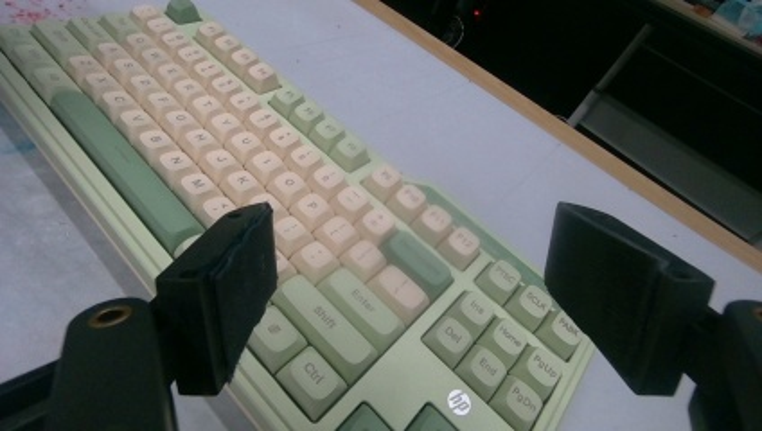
Would the right arm have the shorter reach to the space bar, if arms stood at the photo's left and right edges?
[a] no [b] yes
a

Turning the picture a quarter turn clockwise, is the space bar then above or below the Ctrl key at [310, 381]?
[a] below [b] above
b

Scrolling through this picture from its upper end, which of the Ctrl key at [310, 381] or the space bar do you come across first?
[a] the Ctrl key [b] the space bar
b

